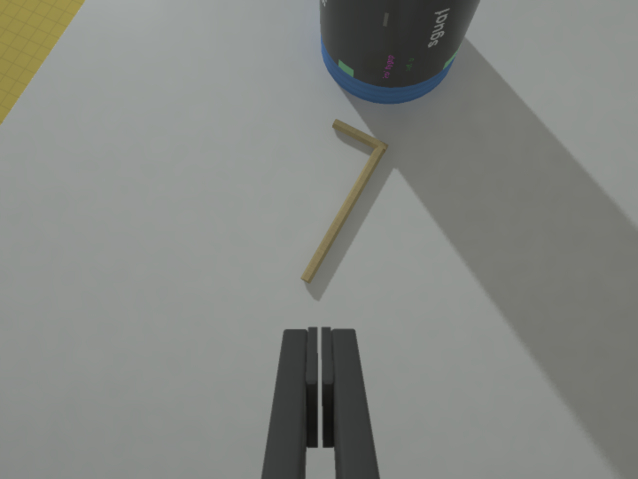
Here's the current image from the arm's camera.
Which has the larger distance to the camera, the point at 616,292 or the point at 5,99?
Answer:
the point at 5,99
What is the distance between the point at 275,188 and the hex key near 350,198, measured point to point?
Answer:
3.6 cm
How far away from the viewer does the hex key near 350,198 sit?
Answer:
20.4 cm
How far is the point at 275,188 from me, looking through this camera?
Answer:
21.0 cm
